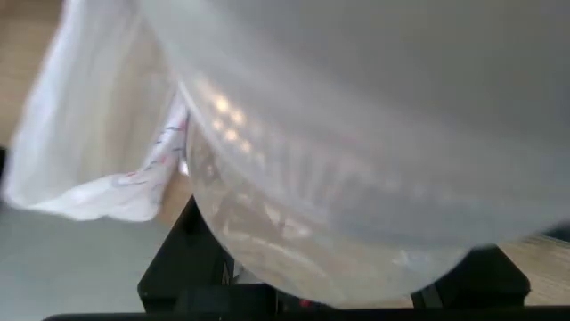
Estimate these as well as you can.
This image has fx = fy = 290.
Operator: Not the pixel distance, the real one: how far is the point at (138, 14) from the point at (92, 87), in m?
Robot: Around 0.121 meters.
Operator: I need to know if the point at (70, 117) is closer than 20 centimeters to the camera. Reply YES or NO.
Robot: NO.
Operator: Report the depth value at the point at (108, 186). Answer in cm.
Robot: Around 33.1 centimeters.
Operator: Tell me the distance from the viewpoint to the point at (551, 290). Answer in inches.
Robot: Around 9.8 inches.
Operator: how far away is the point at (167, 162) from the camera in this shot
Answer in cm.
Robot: Around 37.1 centimeters.
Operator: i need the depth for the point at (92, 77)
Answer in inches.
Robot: Around 15.6 inches.
